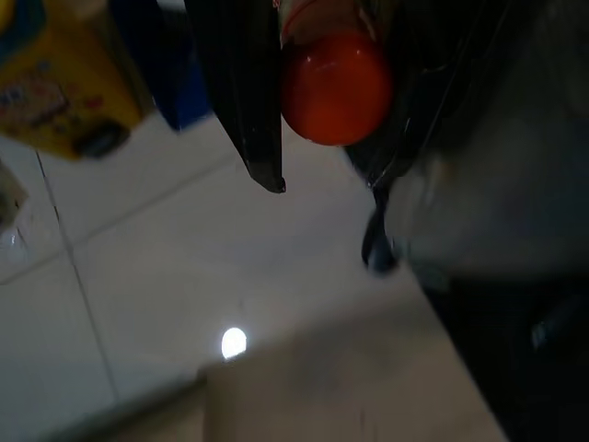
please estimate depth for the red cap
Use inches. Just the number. 2.9
